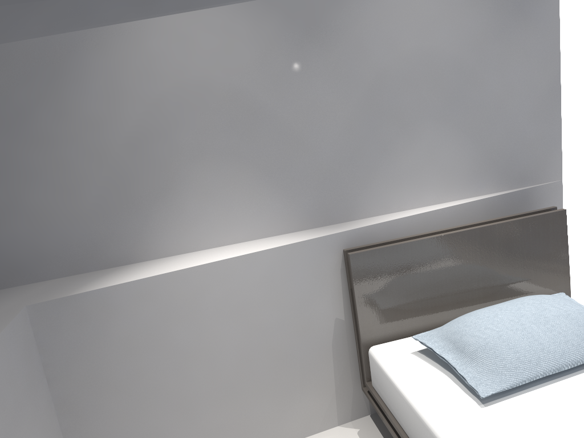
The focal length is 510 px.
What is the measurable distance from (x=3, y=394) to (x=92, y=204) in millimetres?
785

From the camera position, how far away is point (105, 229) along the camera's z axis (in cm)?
207

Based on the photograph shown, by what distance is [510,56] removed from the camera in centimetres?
230

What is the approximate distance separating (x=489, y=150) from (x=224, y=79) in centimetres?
126

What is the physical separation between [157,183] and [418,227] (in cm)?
115

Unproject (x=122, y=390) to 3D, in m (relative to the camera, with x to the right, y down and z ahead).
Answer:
(-0.66, 0.66, 1.96)

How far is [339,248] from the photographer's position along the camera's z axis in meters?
2.16

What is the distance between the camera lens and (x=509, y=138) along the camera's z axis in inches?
93.6

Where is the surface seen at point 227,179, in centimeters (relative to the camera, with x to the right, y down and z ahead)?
(-27, -17, 213)

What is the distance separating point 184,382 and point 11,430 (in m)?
0.65

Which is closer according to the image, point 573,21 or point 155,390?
point 155,390

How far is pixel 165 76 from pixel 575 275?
307 cm

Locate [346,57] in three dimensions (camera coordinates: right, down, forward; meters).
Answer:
(0.23, -0.68, 2.14)

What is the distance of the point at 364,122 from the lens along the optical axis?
2.21 metres

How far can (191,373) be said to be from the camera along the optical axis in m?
2.04

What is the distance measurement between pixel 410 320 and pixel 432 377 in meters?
0.37

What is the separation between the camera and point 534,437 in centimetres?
147

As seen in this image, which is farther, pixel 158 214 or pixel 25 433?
pixel 158 214

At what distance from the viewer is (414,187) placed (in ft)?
7.63

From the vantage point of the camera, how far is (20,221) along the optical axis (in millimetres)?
1994

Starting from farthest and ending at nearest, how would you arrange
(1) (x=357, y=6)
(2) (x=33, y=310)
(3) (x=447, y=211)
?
(3) (x=447, y=211) > (1) (x=357, y=6) > (2) (x=33, y=310)

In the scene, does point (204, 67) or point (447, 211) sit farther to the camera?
point (447, 211)

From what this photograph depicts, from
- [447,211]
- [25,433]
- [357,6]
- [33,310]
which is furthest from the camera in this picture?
[447,211]
